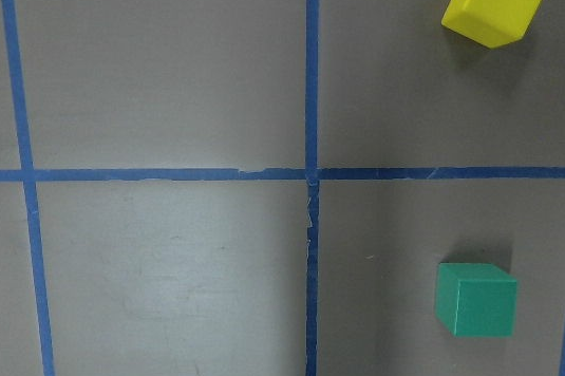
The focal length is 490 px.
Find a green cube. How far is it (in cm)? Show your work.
Location: (475, 300)
Opposite edges: (437, 298), (516, 302)
Size in pixels = √((516 − 437)² + (302 − 298)²) = 79 px
Physical size ≈ 6.4 cm
Depth = focal length × physical size ÷ size in pixels = 490 × 6.4 ÷ 79 = 39.7 cm
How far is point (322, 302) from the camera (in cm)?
44.3
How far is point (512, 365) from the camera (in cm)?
46.0
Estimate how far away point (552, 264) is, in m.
0.440
